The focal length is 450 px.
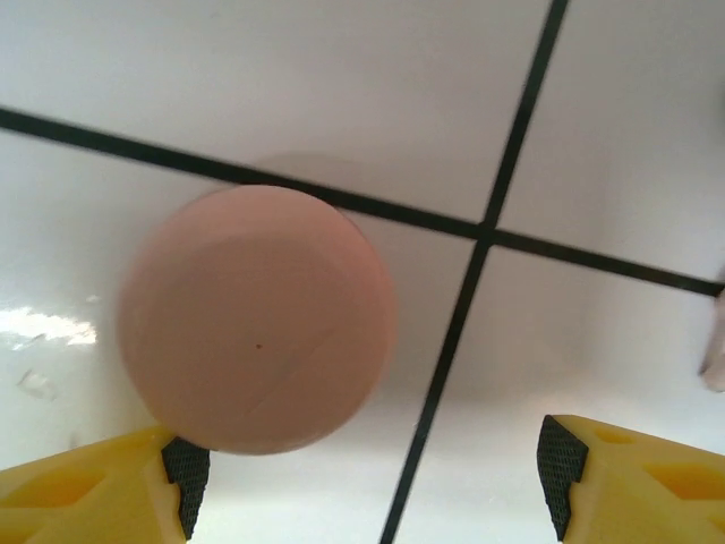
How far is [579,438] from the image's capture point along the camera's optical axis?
7.9 cm

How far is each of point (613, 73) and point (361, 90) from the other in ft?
0.175

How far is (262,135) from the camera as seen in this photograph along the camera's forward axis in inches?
3.29

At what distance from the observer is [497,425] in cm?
11.2

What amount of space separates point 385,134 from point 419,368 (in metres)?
0.052

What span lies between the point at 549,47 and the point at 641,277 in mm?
58

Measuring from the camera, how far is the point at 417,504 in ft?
0.377

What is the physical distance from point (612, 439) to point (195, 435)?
7.3cm

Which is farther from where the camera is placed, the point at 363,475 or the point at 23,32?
the point at 363,475

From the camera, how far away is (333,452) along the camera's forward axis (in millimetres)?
106

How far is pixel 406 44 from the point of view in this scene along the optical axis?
0.084 m

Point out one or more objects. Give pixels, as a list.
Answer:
- pink charging case (258, 320)

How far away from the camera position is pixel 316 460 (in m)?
0.106

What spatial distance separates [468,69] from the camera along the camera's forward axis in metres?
0.087

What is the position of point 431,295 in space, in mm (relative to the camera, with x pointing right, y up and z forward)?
(15, -4, 99)

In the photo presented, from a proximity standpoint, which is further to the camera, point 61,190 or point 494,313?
point 494,313

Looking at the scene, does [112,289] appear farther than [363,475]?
No

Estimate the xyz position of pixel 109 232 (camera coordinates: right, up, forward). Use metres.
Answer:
(-0.048, 0.008, 0.084)
